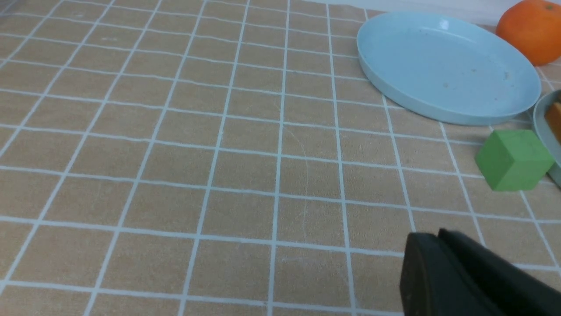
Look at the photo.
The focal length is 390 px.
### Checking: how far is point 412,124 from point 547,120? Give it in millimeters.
135 mm.

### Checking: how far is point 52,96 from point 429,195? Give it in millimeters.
301 mm.

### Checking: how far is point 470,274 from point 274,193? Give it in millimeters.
188 mm.

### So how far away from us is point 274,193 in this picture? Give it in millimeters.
276 mm.

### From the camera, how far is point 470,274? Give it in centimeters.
9.5 cm.

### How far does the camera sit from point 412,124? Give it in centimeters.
35.1 cm.

